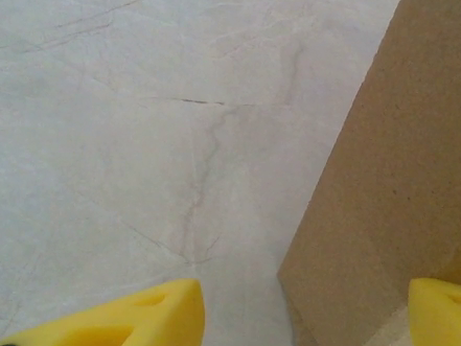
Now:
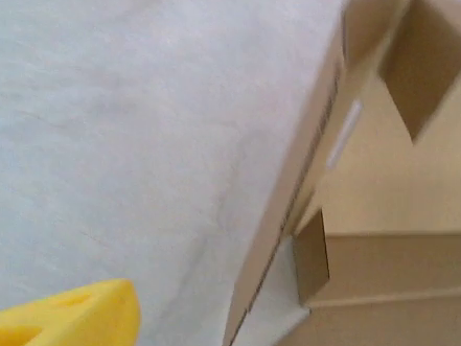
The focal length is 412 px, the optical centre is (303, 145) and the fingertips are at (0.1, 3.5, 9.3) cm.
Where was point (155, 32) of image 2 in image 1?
out of view
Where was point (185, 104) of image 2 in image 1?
[128, 72]
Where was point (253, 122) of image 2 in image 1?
[227, 93]
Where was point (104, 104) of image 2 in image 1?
out of view
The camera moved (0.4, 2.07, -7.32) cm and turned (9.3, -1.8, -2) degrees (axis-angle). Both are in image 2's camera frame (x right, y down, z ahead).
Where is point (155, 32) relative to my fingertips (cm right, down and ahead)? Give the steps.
In image 1: out of view, so can't triangulate
Depth ≈ 27.5 cm
Right of the camera = (x - centre x) · depth / focal length = (155 - 303) · 27.5 / 412 = -9.9 cm
Down from the camera = (y - centre y) · depth / focal length = (32 - 145) · 27.5 / 412 = -7.5 cm
Offset = (right, down, depth) - fingertips = (-9.9, -7.5, 27.5) - (0.1, 3.5, 9.3) = (-10.0, -11.0, 18.2) cm
If I closed now, would that point be between the fingertips? no
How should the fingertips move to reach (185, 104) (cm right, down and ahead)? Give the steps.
In image 1: (128, 72)
Lens distortion: small
With the camera's turn undone = (128, 72) rotated by (-9.3, 1.8, 2) degrees = (147, 134)
Shift in x = 147 - 185 = -38 px
Pixels from centre = 147 - 303 = -156 px
Depth = (focal length · move right - pixels from centre · move ahead) / shift = (412 · 0.4 - (-156) · (-7.32)) / (-38) = (164.8 - 1141.92) / (-38) = -977.12 / (-38) = 25.7 cm
Right of the camera = (x - centre x) · depth / focal length = (185 - 303) · 25.7 / 412 = -7.4 cm
Down from the camera = (y - centre y) · depth / focal length = (104 - 145) · 25.7 / 412 = -2.6 cm
Offset = (right, down, depth) - fingertips = (-7.4, -2.6, 25.7) - (0.1, 3.5, 9.3) = (-7.5, -6.1, 16.4) cm
If I closed now, would that point be between the fingertips? no
